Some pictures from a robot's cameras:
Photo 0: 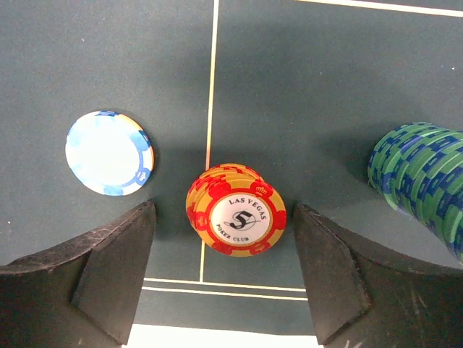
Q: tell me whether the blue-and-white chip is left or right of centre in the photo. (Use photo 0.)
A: left
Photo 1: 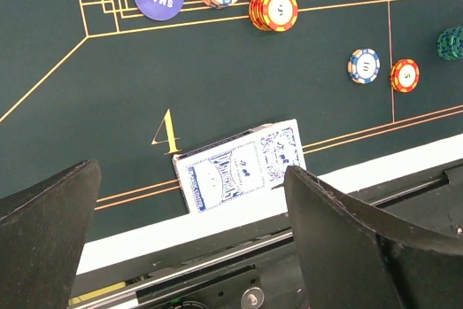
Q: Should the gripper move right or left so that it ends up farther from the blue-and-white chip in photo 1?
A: left
